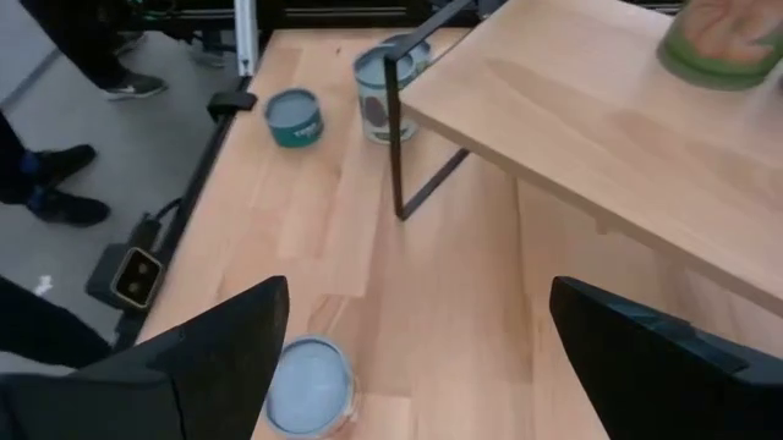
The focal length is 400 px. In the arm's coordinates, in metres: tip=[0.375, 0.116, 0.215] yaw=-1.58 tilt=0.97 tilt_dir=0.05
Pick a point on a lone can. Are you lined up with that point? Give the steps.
Lone can: pixel (306, 385)
Going straight down, the gripper lands at: (428, 419)
Gap right in the image ≈ -0.080 m
Gap up in the image ≈ 0.014 m
Image right, in the arm's axes = (cos(yaw), sin(yaw)) = (cos(-1.58), sin(-1.58)) = (-0.009, -1.000)
Image up, in the arm's axes = (-sin(yaw), cos(yaw)) = (1.000, -0.009)
Move = gap right × image right + gap up × image up = -0.080 × (-0.009, -1.000) + 0.014 × (1.000, -0.009) = (0.015, 0.080) m
Target = tip + move = (0.375, 0.116) + (0.015, 0.080) = (0.390, 0.196) m
Length of the move = √(0.015² + 0.080²) = 0.081 m
Lined up (within 0.02 m)? 0.081 ≥ 0.02, so no
